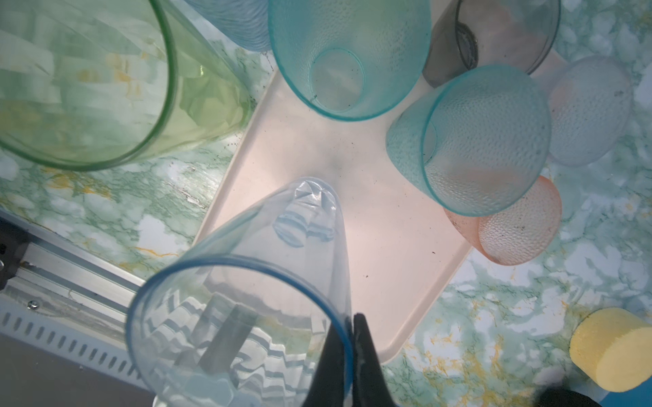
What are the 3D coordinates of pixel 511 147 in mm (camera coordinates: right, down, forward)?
(98, -27, 134)

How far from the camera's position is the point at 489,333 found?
312 millimetres

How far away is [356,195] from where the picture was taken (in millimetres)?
246

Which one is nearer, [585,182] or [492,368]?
[585,182]

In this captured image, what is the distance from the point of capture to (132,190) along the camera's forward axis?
226 millimetres

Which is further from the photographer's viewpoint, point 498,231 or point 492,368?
point 492,368

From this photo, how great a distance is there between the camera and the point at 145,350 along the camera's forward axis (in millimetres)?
87

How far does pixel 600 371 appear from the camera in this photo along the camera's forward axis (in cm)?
30.0

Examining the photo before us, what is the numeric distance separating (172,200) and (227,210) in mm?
56

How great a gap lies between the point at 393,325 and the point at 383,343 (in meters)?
0.028

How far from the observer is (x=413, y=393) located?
0.322 m

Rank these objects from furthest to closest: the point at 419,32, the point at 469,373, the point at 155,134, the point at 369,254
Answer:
the point at 469,373
the point at 369,254
the point at 419,32
the point at 155,134

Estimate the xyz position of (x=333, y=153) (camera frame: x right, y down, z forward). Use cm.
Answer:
(-1.0, -4.2, 23.3)

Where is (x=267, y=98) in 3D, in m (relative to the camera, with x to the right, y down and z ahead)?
(-0.073, -0.089, 0.216)

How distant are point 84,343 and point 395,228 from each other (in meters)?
0.371

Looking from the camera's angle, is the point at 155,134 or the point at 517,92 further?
the point at 517,92

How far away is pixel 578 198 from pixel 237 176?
1.300 feet

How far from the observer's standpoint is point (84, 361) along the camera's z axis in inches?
10.27

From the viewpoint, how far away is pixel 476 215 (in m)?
0.139

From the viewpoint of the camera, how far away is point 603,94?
0.549 ft

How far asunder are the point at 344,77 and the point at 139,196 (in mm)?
232

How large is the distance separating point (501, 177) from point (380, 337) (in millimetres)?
241

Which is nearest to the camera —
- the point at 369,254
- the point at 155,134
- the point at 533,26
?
the point at 155,134
